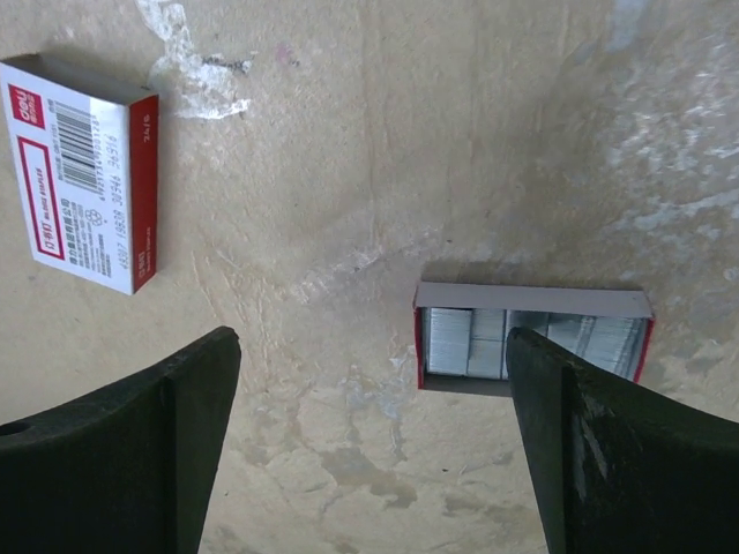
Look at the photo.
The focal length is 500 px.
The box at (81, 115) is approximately 4.1 cm in width.
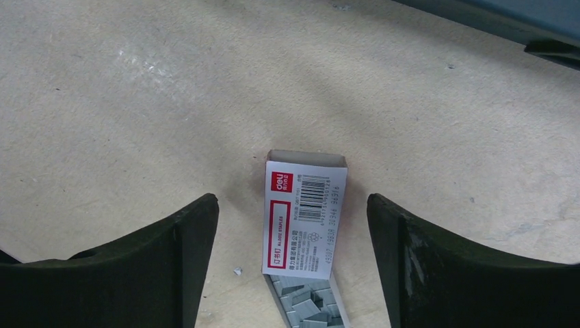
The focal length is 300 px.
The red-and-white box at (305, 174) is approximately 3.7 cm in width.
